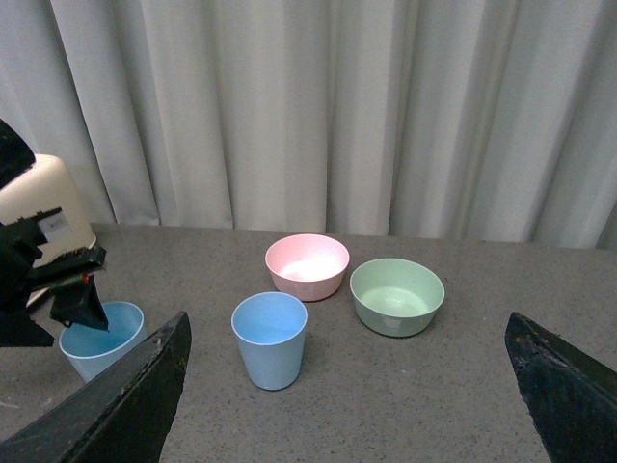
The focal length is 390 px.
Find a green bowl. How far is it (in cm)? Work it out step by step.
Position in the image: (397, 293)
Opposite edges: (354, 298), (443, 298)
Apparent size = 443 - 354 = 89 px
Real size ~ 11.5 cm
Distance = focal length * real size / apparent size = 390 * 11.5 / 89 = 50.4 cm
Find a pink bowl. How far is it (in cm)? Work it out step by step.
Position in the image: (307, 264)
Opposite edges: (268, 268), (345, 268)
Apparent size = 345 - 268 = 77 px
Real size ~ 11.2 cm
Distance = focal length * real size / apparent size = 390 * 11.2 / 77 = 56.7 cm
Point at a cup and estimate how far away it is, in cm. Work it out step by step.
Position in the image: (268, 320)
Opposite edges: (269, 292), (269, 390)
Apparent size = 390 - 292 = 98 px
Real size ~ 10.1 cm
Distance = focal length * real size / apparent size = 390 * 10.1 / 98 = 40.2 cm
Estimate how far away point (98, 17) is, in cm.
52.4
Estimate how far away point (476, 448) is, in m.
0.35
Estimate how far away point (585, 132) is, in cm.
59.6
